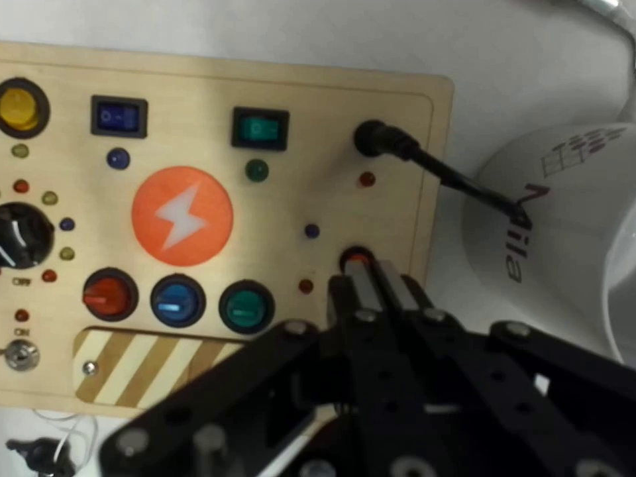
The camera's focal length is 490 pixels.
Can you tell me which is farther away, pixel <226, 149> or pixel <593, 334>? Comparing how far pixel <226, 149> and pixel <593, 334> are from the camera, the farther is pixel <226, 149>.
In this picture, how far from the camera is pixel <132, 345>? From the lens, pixel <132, 345> is about 0.192 meters away.
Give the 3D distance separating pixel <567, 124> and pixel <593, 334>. The actual distance between pixel <567, 124> and pixel <593, 334> is close to 0.114 meters.
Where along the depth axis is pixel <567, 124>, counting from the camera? The range from the camera to pixel <567, 124> is 0.212 meters.
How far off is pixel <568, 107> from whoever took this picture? The image puts pixel <568, 107> at a depth of 0.211 meters.
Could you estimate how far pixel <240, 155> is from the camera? The depth of pixel <240, 155> is 0.184 meters.
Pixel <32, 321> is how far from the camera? Along the camera's viewing axis, pixel <32, 321> is 0.192 meters out.
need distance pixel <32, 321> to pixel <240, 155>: The distance from pixel <32, 321> to pixel <240, 155> is 0.111 meters.
